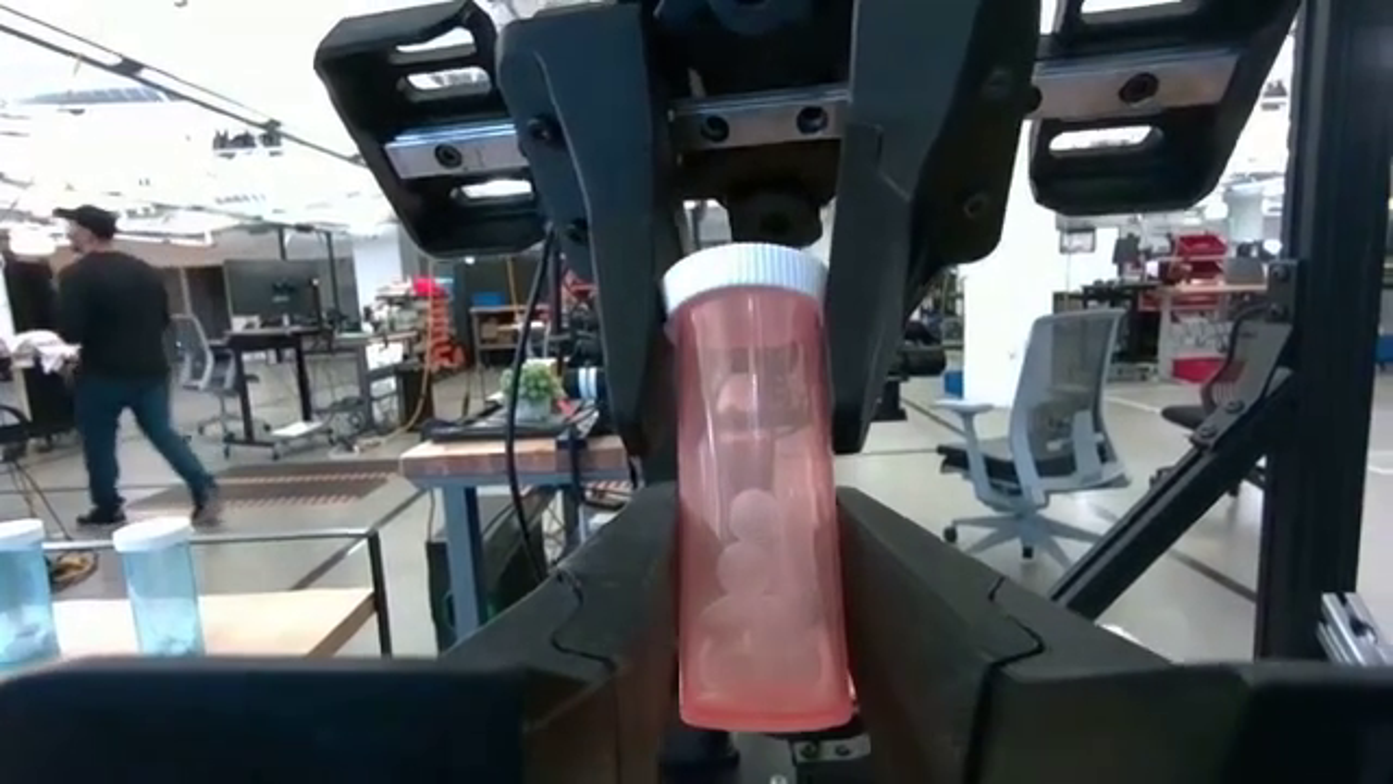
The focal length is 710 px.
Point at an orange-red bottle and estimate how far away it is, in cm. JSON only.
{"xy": [762, 639], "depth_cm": 9.0}
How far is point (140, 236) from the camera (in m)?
4.84
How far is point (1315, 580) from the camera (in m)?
0.38
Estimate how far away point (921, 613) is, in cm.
7.2
